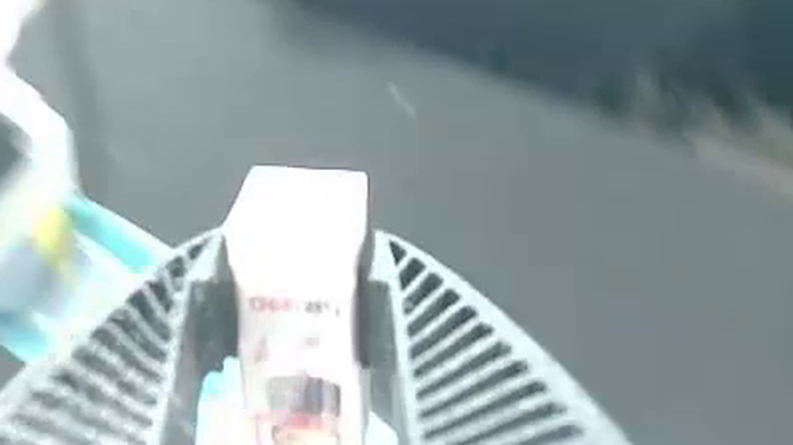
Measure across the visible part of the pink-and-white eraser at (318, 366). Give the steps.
True size ≈ 1.7 cm
Endpoints: (241, 366), (361, 367)
Size in the image = √((361 − 241)² + (367 − 366)²) = 120 px
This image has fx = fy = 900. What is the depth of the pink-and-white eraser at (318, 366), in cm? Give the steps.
Distance = focal length × true size ÷ size in the image = 900 × 1.7 ÷ 120 = 12.8 cm
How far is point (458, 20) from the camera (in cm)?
61.9
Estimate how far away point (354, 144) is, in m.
0.51
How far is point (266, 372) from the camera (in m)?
0.13
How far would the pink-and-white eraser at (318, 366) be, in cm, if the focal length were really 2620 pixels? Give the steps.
Distance = focal length × true size ÷ size in the image = 2620 × 1.7 ÷ 120 = 37.1 cm
